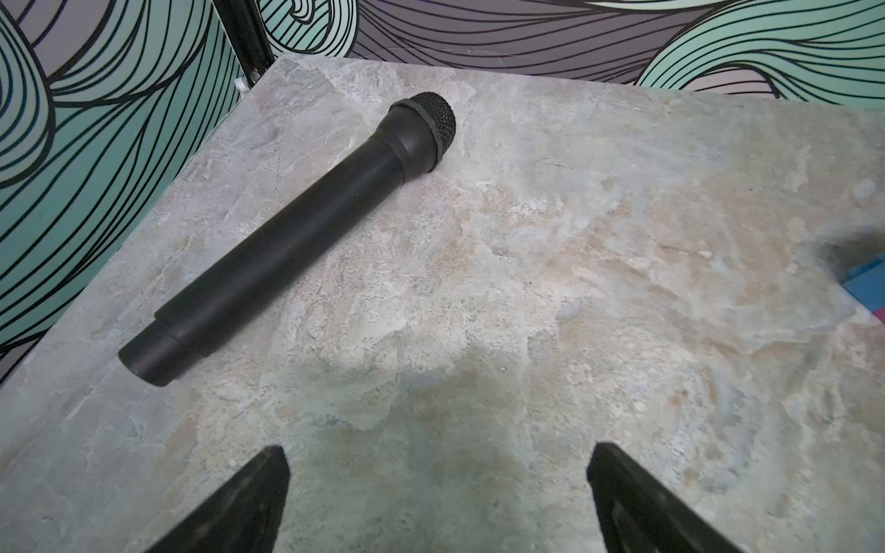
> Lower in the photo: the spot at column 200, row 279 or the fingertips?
In the photo, the fingertips appear lower than the spot at column 200, row 279.
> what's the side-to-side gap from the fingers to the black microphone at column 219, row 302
It's 11.1 centimetres to the left.
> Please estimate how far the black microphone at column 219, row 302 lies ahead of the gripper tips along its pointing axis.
7.5 centimetres ahead.
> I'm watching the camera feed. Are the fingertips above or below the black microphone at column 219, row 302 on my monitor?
In the shot, the fingertips are below the black microphone at column 219, row 302.
